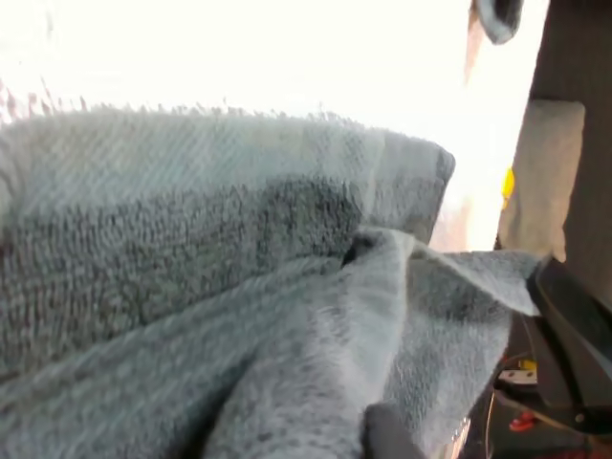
lens-to-point (x=572, y=64) distance ... 0.904 metres
far object point (x=323, y=27) vs point (x=454, y=47) ... point (x=454, y=47)
depth reading for point (x=449, y=126) ... 0.358 metres
